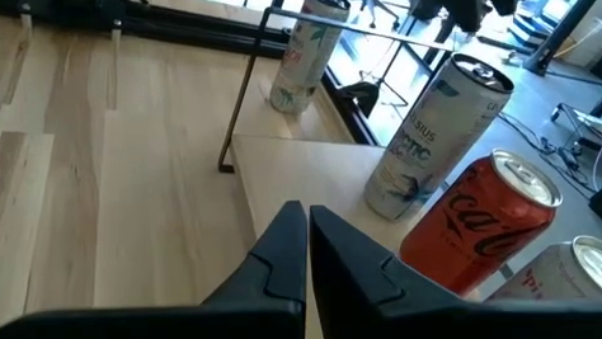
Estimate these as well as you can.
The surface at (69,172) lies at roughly 362 millimetres from the camera.
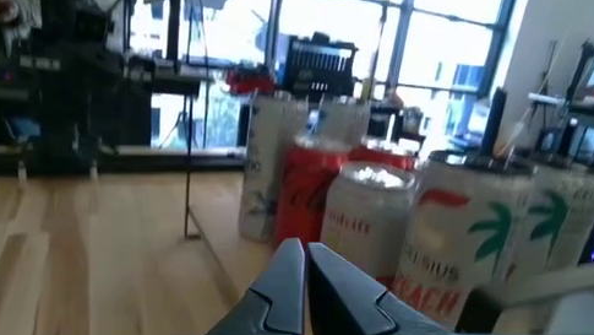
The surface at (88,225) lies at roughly 505 millimetres from the camera.
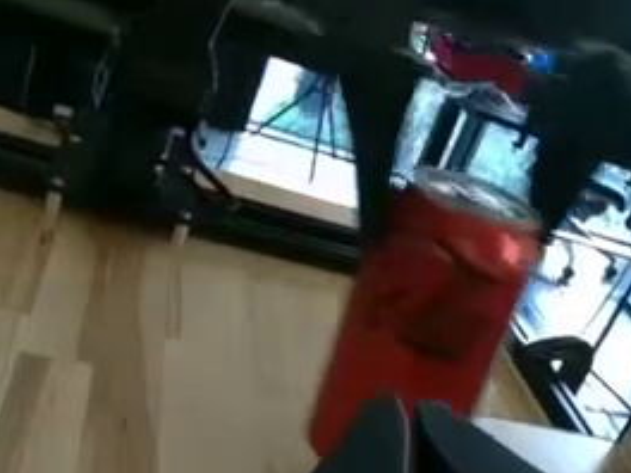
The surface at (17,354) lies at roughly 472 millimetres from the camera.
